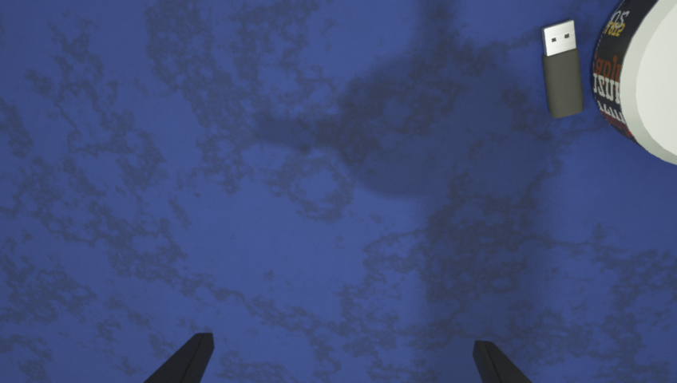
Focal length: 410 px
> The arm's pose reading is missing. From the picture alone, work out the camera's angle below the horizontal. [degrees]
64 degrees
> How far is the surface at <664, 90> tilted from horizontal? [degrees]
0 degrees
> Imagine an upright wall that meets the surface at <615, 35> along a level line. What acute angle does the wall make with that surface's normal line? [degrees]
90 degrees
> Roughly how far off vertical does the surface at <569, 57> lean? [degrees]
89 degrees
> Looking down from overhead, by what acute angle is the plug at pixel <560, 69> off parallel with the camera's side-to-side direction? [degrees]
72 degrees
